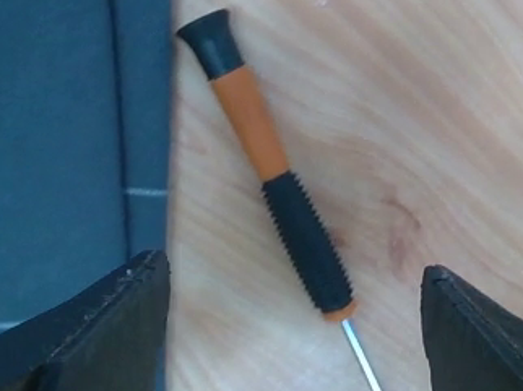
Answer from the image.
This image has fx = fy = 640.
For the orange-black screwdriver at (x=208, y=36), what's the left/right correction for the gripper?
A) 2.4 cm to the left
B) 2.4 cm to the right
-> A
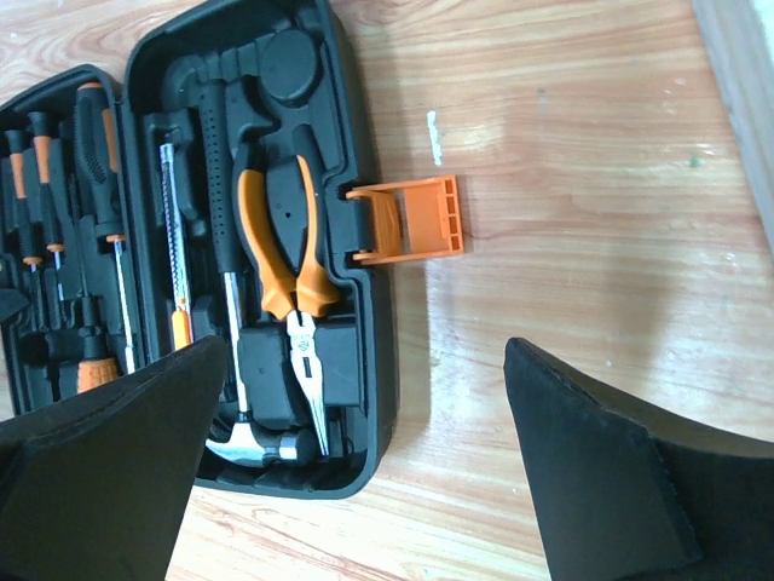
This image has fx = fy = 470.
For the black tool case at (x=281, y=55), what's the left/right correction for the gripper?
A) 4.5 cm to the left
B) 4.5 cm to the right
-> A
